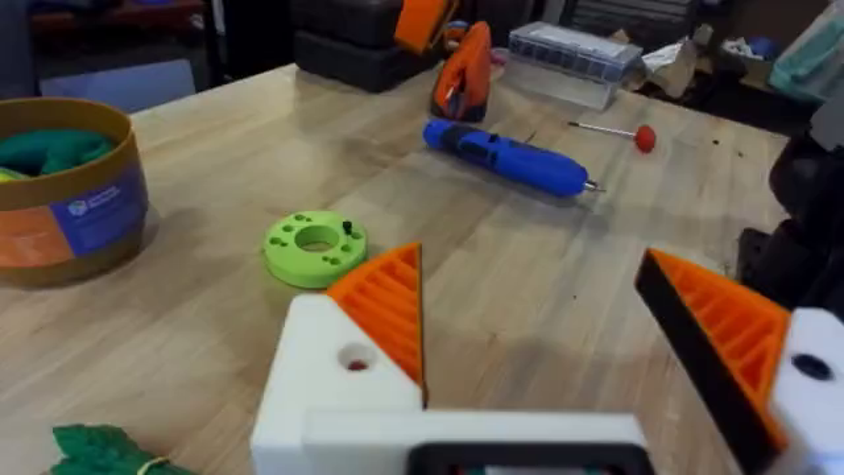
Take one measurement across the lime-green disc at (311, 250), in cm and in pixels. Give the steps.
Real size ≈ 8.4 cm
Endpoints: (264, 250), (365, 250)
Size in the image = 365 - 264 = 101 px
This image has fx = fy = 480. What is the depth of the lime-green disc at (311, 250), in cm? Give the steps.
Distance = focal length * real size / size in the image = 480 * 8.4 / 101 = 39.9 cm
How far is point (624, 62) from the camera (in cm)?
74.9
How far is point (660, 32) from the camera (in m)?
1.638
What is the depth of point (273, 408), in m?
0.118
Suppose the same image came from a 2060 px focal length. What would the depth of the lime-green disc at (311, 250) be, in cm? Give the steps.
Distance = focal length * real size / size in the image = 2060 * 8.4 / 101 = 171.3 cm
